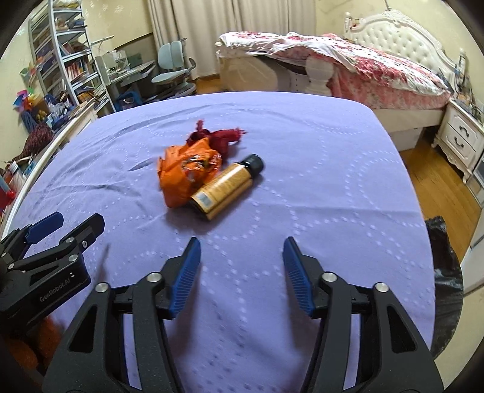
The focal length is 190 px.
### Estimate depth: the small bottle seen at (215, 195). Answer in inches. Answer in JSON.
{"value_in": 5.4}

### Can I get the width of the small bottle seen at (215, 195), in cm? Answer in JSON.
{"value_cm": 2.3}

